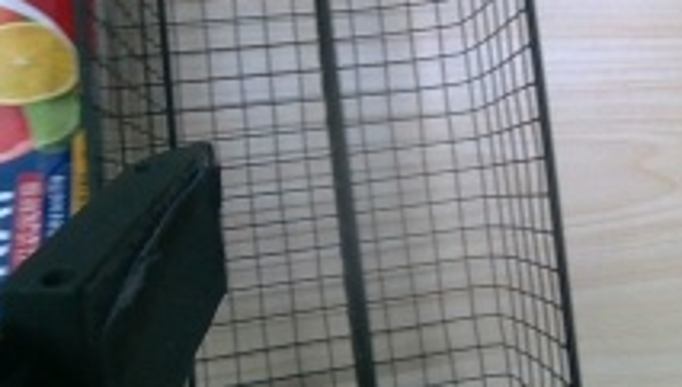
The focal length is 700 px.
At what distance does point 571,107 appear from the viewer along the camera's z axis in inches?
13.62

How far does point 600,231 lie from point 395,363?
122mm

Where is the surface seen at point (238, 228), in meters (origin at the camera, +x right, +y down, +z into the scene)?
(-0.047, 0.016, 0.336)

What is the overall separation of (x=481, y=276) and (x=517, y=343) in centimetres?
3.7

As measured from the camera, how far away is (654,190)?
349 mm

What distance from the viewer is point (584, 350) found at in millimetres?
345

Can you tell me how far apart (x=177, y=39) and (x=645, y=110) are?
9.40 inches

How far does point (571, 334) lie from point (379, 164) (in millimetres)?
144

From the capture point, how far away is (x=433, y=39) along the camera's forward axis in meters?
0.342

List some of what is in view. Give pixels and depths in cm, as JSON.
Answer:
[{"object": "basket", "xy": [373, 75], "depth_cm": 34.0}]

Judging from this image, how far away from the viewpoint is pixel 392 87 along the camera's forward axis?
13.41 inches

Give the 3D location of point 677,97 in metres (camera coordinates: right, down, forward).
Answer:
(0.179, -0.051, 0.351)

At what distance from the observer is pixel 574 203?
1.134 feet

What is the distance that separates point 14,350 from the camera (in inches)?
2.75

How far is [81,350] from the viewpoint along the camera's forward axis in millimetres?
69
